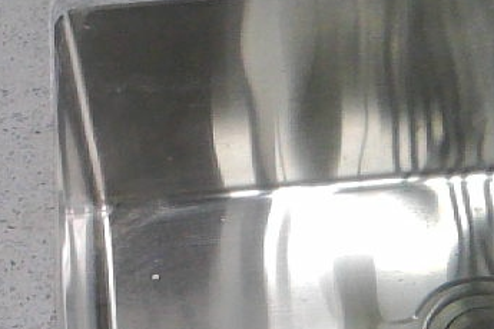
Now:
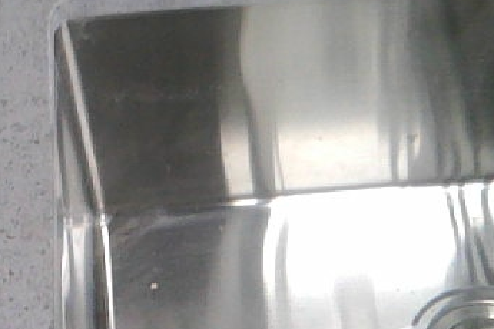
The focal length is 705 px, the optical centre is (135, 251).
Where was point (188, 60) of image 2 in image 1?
[189, 50]
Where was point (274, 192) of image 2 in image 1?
[275, 183]
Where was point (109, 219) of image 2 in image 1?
[110, 210]
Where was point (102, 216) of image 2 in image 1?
[103, 207]
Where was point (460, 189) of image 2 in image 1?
[463, 180]
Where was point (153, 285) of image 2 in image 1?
[155, 276]
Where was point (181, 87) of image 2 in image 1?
[182, 78]
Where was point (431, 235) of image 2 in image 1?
[433, 226]
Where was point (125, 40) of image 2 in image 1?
[126, 30]
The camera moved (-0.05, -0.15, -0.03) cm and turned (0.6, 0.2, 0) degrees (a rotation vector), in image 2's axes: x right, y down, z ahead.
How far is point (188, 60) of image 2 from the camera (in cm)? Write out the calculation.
Match in image 1: (189, 50)
Lens distortion: small
Without the rotation = (189, 50) rotated by (-0.6, -0.2, 0) degrees = (186, 58)
Shift in x = 186 - 188 = -2 px, too small to triangulate
Depth by eye: about 45.0 cm
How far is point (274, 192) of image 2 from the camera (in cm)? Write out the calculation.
Match in image 1: (275, 183)
Lens distortion: small
Without the rotation = (275, 183) rotated by (-0.6, -0.2, 0) degrees = (272, 190)
Shift in x = 272 - 274 = -2 px, too small to triangulate
Depth by eye: about 56.4 cm
